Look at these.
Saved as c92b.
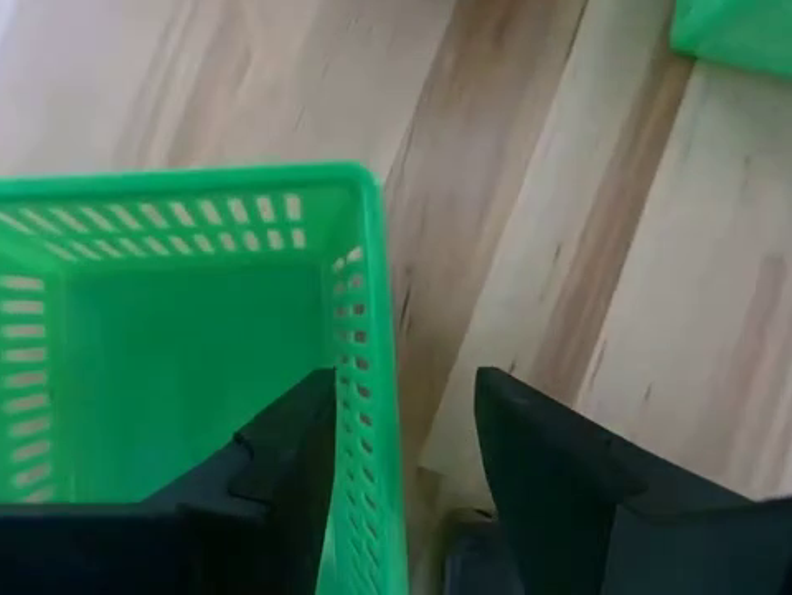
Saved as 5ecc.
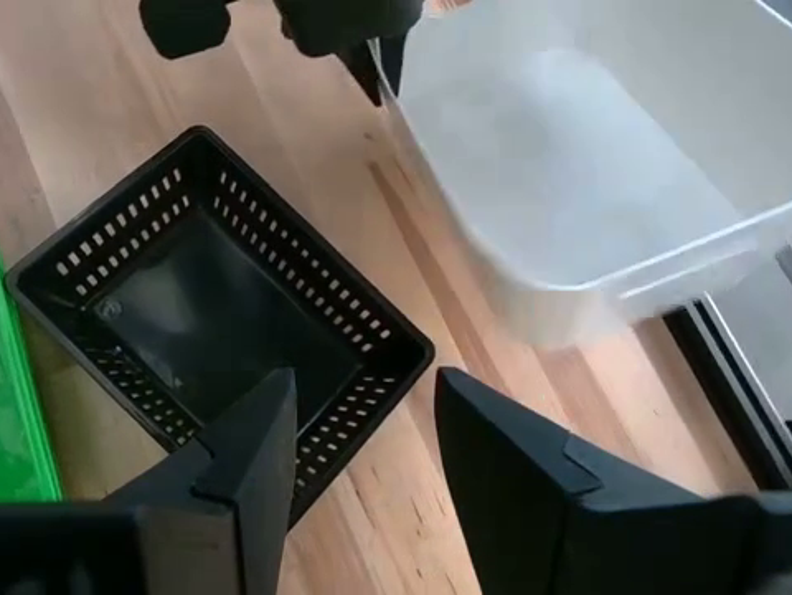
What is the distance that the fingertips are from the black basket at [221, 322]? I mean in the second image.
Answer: 0.191m
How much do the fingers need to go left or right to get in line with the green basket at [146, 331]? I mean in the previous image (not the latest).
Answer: Left 0.079m
